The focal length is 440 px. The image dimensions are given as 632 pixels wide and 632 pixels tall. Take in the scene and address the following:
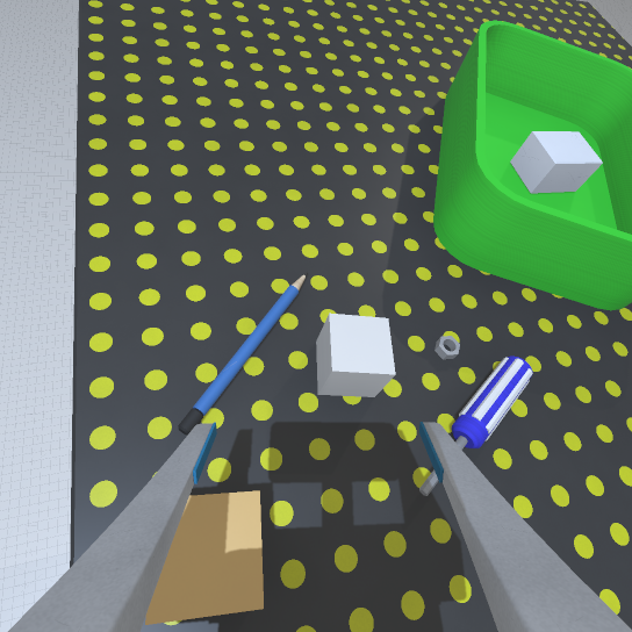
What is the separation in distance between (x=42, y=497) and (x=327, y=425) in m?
0.915

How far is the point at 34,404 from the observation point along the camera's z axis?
97.1 cm

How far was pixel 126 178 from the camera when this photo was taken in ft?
0.956

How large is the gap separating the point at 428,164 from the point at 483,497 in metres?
0.314

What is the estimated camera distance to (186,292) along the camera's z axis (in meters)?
0.257

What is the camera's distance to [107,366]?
0.740 ft

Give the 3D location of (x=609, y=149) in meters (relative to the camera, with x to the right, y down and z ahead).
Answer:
(0.281, -0.160, 0.417)

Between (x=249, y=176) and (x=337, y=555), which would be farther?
(x=249, y=176)

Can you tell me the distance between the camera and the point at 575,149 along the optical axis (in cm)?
36.0

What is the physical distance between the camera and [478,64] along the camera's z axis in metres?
0.342

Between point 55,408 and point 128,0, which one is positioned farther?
point 55,408

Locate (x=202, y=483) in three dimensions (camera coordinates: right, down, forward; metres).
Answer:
(-0.054, 0.080, 0.207)

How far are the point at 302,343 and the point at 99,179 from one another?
17.3 cm

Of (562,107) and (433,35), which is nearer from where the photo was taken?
(562,107)

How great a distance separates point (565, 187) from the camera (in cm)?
37.7

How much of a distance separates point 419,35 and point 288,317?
40.1 centimetres

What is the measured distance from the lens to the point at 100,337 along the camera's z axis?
0.233 metres
